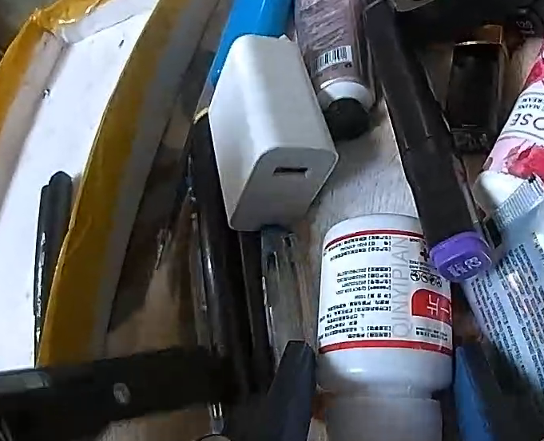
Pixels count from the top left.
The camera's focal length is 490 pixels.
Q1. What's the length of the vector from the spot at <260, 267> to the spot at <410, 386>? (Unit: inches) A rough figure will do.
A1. Between the spot at <260, 267> and the spot at <410, 386>, the distance is 3 inches.

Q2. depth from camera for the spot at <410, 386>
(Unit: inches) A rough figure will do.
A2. The spot at <410, 386> is at a depth of 4 inches.

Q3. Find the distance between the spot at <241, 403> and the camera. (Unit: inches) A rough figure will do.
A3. Measured from the camera, the spot at <241, 403> is 6 inches away.

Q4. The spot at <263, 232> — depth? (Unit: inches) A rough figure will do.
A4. The camera sees the spot at <263, 232> at a depth of 7 inches.

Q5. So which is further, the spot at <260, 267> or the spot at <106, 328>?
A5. Ranking the spot at <260, 267> and the spot at <106, 328> by depth, the farther comes out as the spot at <106, 328>.

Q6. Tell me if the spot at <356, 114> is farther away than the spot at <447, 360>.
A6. yes

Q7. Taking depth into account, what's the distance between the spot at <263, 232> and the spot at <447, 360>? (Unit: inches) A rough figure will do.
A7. The spot at <263, 232> and the spot at <447, 360> sit about 3 inches from each other.

